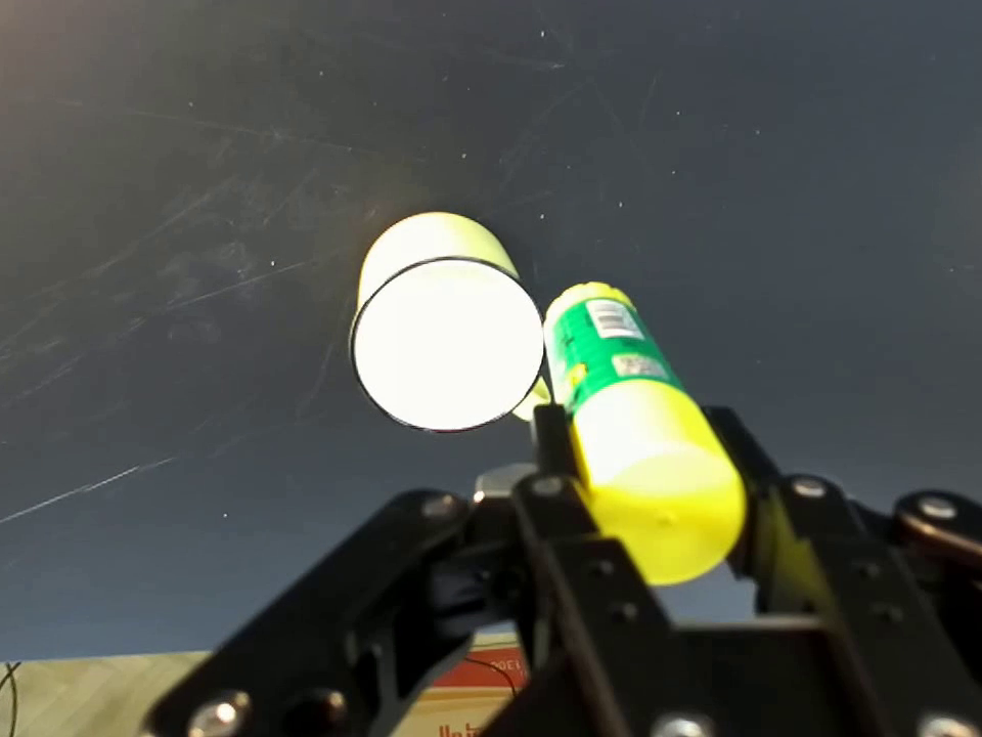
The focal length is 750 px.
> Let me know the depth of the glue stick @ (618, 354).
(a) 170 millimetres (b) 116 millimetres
a
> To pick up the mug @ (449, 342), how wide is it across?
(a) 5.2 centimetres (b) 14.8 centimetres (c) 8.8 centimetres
c
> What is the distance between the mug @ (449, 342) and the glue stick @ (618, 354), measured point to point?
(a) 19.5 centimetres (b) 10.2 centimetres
a
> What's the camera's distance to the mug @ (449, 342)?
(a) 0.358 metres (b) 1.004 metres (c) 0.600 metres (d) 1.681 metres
a
